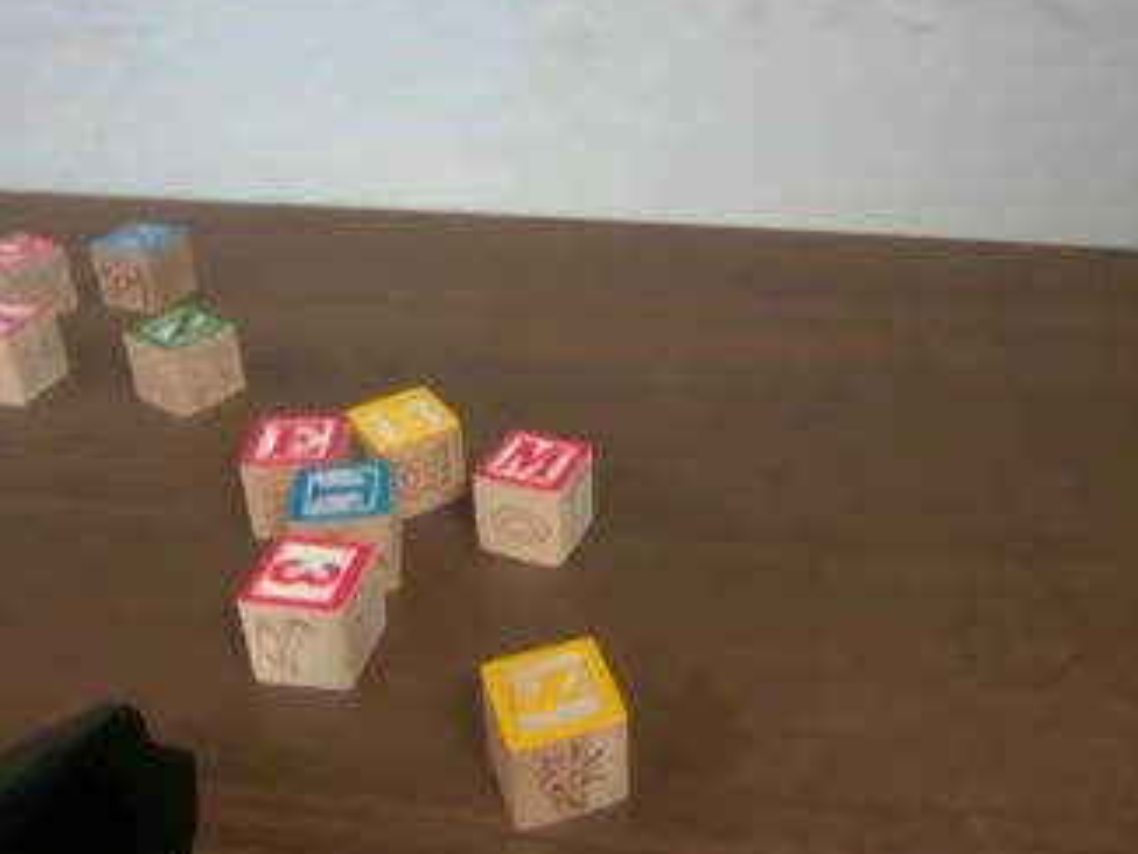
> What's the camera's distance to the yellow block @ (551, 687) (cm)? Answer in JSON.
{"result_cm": 28.7}
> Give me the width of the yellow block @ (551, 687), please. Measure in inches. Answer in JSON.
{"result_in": 1.2}
